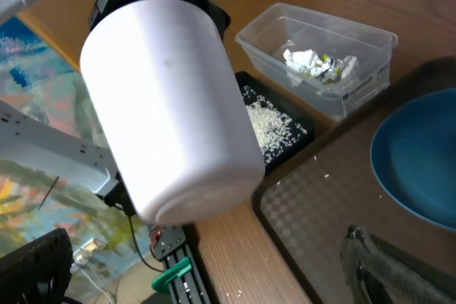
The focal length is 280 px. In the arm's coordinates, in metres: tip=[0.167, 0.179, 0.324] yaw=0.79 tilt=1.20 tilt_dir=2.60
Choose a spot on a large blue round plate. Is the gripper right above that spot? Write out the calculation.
Large blue round plate: pixel (420, 151)
Going straight down, the gripper lands: below the picture
Offset right in the picture ≈ 0.162 m
Offset up in the picture ≈ 0.214 m
Picture right, in the arm's axes = (cos(yaw), sin(yaw)) = (cos(0.79), sin(0.79)) = (0.704, 0.710)
Picture up, in the arm's axes = (-sin(yaw), cos(yaw)) = (-0.710, 0.704)
Move = offset right × picture right + offset up × picture up = 0.162 × (0.704, 0.710) + 0.214 × (-0.710, 0.704) = (-0.038, 0.266) m
Target = tip + move = (0.167, 0.179) + (-0.038, 0.266) = (0.129, 0.445) m
Distance to move = √((-0.038)² + 0.266²) = 0.269 m
Lined up (within 0.02 m)? 0.269 ≥ 0.02, so no
